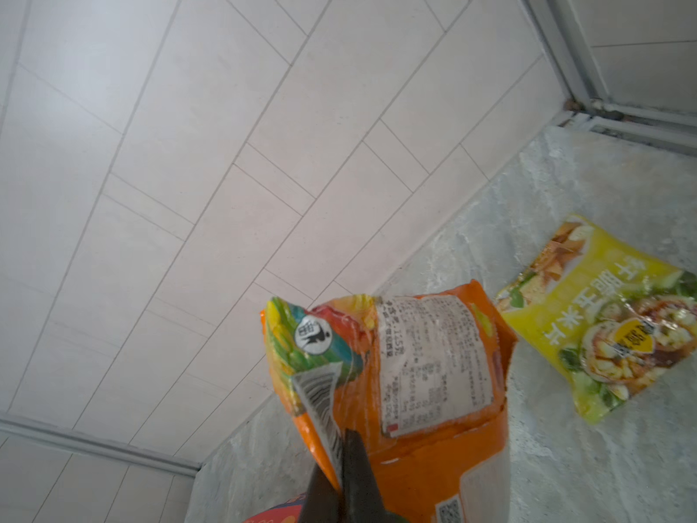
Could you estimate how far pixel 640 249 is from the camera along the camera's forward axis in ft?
0.921

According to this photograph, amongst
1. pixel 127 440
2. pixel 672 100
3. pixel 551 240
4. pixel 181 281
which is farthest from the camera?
pixel 127 440

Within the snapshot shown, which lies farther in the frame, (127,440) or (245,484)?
(127,440)

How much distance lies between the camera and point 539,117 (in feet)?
1.548

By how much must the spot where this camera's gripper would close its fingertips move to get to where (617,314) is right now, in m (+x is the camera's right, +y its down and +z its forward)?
(0.218, -0.017, 0.146)

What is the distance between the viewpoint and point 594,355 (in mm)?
233

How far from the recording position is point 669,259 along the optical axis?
0.260 m

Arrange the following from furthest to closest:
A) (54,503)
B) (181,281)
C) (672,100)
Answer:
(54,503)
(181,281)
(672,100)

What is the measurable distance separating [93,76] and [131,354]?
0.490m

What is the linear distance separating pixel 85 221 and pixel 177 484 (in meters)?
0.735

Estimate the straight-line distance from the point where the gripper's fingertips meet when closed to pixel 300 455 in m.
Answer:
0.488

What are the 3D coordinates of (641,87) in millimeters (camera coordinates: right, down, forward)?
(364, -201, 389)

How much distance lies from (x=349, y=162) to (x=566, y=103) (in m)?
0.334

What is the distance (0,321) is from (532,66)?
39.09 inches

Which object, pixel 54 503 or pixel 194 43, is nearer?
pixel 194 43

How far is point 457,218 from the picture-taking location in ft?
1.631

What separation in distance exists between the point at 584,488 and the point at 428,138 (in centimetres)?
42.6

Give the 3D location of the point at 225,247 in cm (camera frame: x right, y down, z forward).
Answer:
(-22.0, -2.1, 51.7)

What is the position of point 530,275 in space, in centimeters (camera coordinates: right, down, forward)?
(18.7, 1.5, 30.5)

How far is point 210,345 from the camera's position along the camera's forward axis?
0.624m

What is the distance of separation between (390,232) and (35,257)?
60.8cm

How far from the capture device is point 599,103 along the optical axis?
434 millimetres

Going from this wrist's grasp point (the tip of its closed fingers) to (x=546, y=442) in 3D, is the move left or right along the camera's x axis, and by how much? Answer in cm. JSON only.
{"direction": "right", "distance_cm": 17.8}

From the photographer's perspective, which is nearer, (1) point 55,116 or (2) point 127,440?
(1) point 55,116

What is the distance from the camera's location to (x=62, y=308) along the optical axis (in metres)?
0.536

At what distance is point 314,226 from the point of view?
1.703 feet

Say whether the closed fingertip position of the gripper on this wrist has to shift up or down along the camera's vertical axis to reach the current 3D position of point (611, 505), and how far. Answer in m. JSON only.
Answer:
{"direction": "down", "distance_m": 0.108}
